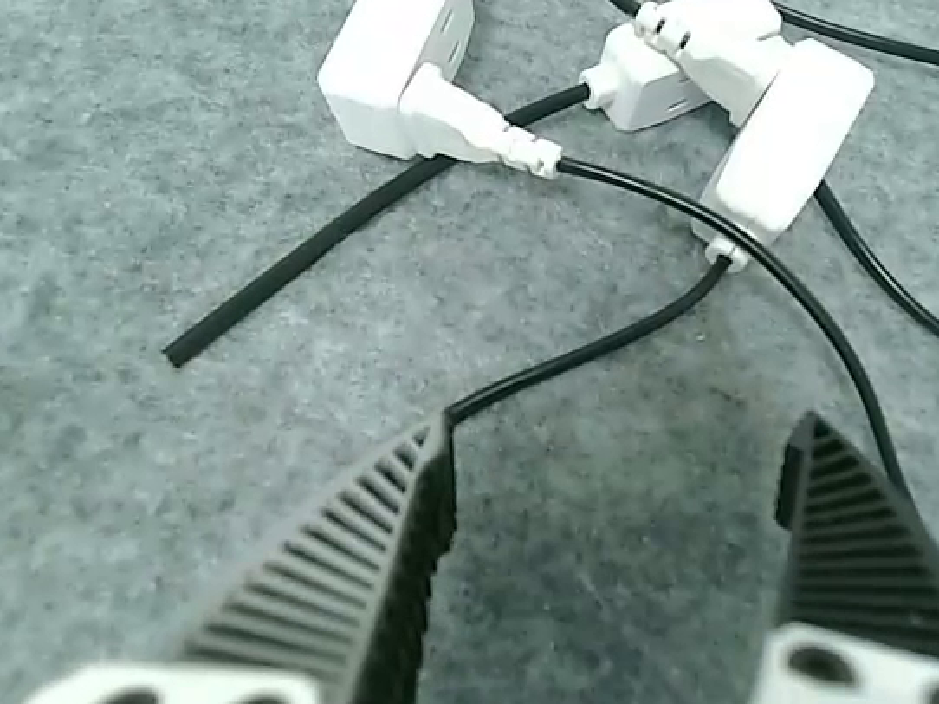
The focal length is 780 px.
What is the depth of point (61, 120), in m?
0.197
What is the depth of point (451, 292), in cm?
19.1
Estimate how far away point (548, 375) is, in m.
0.181
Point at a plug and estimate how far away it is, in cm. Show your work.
Location: (411, 19)
Opposite edges: (349, 16), (456, 69)
Size in pixels = √((456 − 349)² + (69 − 16)²) = 119 px
True size ≈ 3.1 cm
Depth = focal length × true size / size in pixels = 780 × 3.1 / 119 = 20.3 cm
